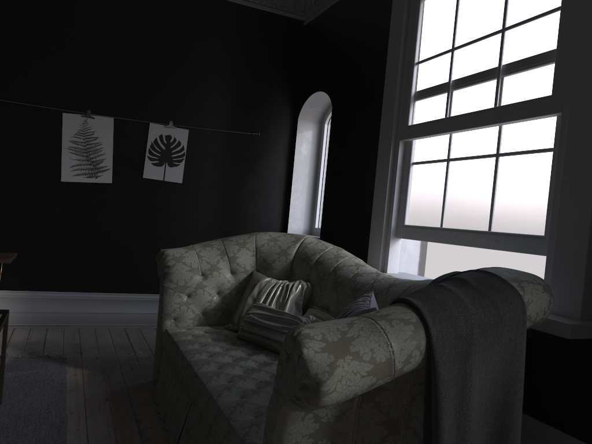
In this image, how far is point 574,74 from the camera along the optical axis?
8.06ft

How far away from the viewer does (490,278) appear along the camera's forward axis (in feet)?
5.56

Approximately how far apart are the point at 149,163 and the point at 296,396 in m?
4.28

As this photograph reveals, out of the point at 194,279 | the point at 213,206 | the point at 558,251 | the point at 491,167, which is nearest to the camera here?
the point at 558,251

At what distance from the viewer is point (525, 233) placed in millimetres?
2789

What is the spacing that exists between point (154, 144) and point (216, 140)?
66 cm

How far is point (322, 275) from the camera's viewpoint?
3481 mm

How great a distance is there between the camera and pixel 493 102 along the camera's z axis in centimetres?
300

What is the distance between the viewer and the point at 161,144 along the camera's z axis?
531 centimetres

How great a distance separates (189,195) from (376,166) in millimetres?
2307

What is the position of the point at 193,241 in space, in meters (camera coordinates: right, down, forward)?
(-1.10, 0.10, 5.52)

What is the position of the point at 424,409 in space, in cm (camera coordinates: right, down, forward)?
(37, 51, 146)

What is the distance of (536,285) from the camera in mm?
1749

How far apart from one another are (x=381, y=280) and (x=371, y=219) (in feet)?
3.30

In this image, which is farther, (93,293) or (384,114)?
(93,293)

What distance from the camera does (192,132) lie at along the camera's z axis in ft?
17.9

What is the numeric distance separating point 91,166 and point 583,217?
14.2 ft

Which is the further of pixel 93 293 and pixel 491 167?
pixel 93 293

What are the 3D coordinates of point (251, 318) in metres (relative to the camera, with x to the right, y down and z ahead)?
(-0.27, 0.54, 3.18)

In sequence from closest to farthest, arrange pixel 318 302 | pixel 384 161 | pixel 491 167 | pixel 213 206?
pixel 491 167, pixel 318 302, pixel 384 161, pixel 213 206

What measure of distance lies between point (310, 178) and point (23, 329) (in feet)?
10.9

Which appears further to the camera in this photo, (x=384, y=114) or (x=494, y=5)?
(x=384, y=114)

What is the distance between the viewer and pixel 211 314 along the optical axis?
12.1 feet
